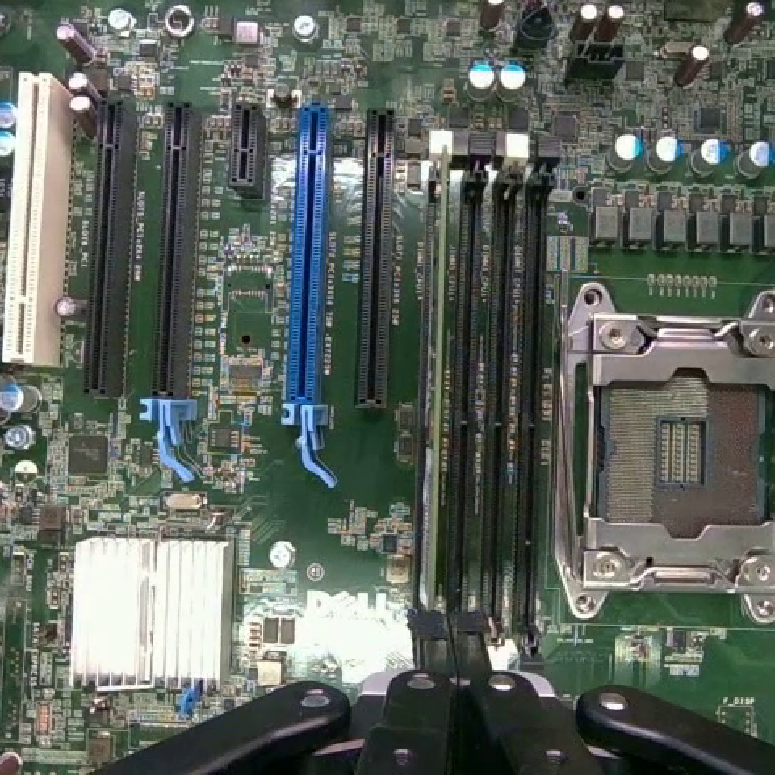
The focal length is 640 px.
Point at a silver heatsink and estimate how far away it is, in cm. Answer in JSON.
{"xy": [149, 611], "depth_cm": 18.5}
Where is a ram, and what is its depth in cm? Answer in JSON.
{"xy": [430, 406], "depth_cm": 18.9}
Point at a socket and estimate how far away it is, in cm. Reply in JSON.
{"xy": [688, 444], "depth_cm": 19.5}
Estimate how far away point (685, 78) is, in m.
0.198
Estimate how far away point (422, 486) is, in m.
0.195
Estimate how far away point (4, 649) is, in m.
0.194
